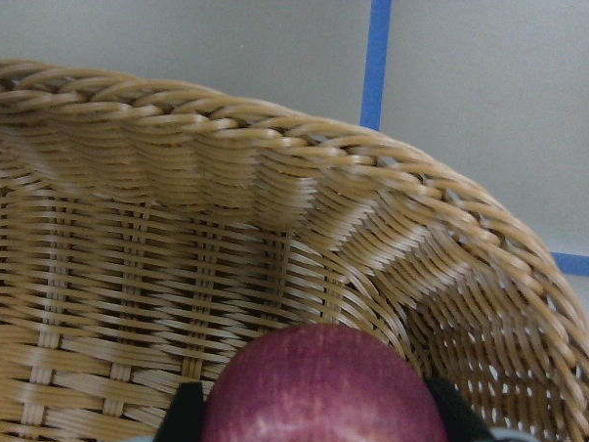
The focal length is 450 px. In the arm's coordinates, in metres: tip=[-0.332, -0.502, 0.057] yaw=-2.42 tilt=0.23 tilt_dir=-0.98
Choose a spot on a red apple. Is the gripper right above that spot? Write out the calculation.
Red apple: at (314, 396)
Going straight down, the gripper lands at: (311, 398)
Error right in the picture ≈ -0.003 m
Error up in the picture ≈ 0.009 m
Picture right, in the arm's axes = (cos(yaw), sin(yaw)) = (cos(-2.42), sin(-2.42)) = (-0.751, -0.661)
Picture up, in the arm's axes = (-sin(yaw), cos(yaw)) = (0.661, -0.751)
Move = error right × picture right + error up × picture up = -0.003 × (-0.751, -0.661) + 0.009 × (0.661, -0.751) = (0.008, -0.005) m
Goal = tip + move = (-0.332, -0.502) + (0.008, -0.005) = (-0.324, -0.507) m
Length of the move = √(0.008² + (-0.005)²) = 0.009 m
Lined up (within 0.02 m)? 0.009 < 0.02, so yes
